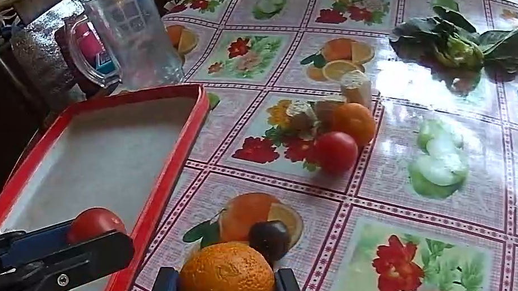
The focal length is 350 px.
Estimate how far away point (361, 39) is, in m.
0.364
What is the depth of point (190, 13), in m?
0.481
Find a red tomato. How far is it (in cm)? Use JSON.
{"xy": [334, 150], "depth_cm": 23.9}
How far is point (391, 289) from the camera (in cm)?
18.3
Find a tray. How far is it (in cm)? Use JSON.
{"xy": [116, 152], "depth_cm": 35.5}
